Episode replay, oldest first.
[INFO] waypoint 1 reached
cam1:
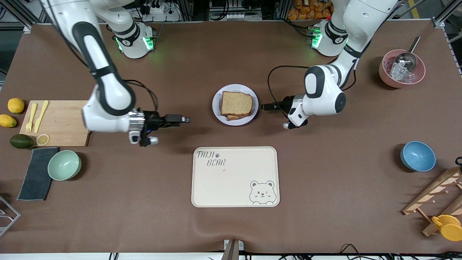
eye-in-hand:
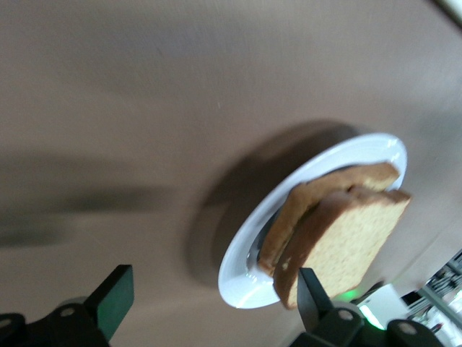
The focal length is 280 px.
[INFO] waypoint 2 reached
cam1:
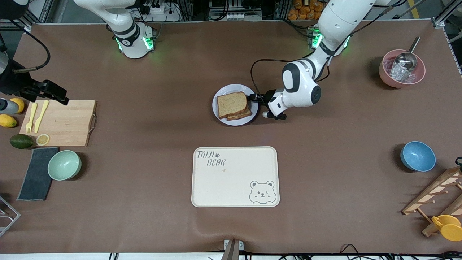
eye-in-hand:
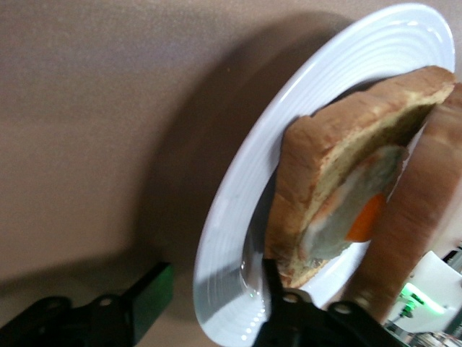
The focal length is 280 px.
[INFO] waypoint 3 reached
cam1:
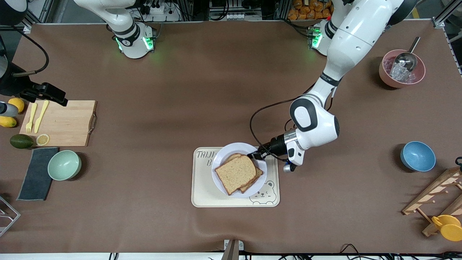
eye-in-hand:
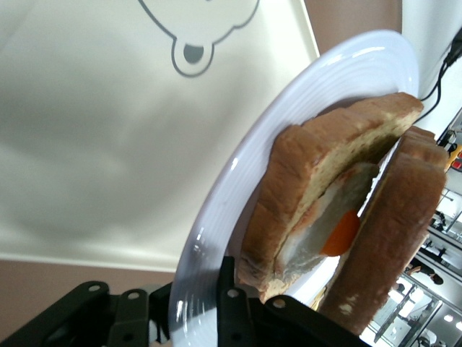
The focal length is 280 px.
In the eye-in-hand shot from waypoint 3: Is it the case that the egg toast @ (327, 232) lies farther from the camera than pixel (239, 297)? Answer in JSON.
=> {"value": true}
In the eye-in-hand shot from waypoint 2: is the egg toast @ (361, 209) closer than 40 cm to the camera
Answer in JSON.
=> {"value": true}
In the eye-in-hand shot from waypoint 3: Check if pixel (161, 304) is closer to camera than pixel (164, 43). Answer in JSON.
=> {"value": true}
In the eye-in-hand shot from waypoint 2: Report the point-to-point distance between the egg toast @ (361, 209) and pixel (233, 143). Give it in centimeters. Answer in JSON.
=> {"value_cm": 8.1}
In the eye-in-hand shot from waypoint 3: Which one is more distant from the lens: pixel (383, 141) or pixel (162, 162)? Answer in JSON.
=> {"value": "pixel (162, 162)"}
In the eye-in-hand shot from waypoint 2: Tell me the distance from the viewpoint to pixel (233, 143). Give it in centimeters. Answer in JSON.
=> {"value_cm": 14.0}
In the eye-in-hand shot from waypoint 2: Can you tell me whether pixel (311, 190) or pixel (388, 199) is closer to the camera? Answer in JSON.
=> {"value": "pixel (311, 190)"}
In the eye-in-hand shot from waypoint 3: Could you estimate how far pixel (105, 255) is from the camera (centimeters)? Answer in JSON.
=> {"value_cm": 23.0}
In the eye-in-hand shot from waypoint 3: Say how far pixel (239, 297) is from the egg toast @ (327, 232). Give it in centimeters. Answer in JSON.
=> {"value_cm": 6.1}
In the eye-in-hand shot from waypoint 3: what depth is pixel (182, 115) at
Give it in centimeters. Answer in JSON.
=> {"value_cm": 21.5}
